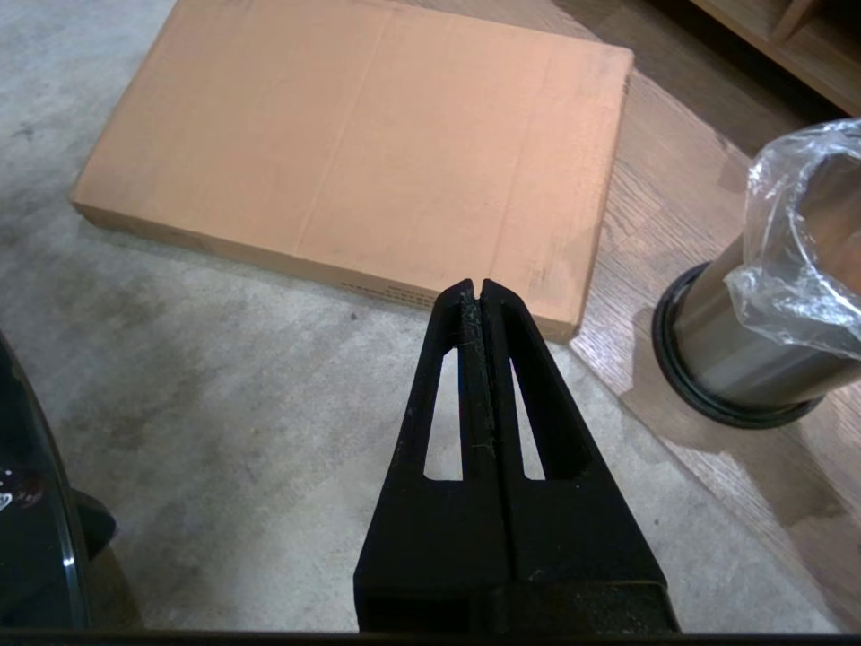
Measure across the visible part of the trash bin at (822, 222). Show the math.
Actual size ≈ 24.7 cm
Endpoints: (806, 129), (850, 382)
Size in pixels = √((850 - 806)² + (382 - 129)²) = 257 px
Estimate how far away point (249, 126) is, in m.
0.82
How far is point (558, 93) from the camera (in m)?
0.85
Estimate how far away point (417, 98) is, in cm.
84.2
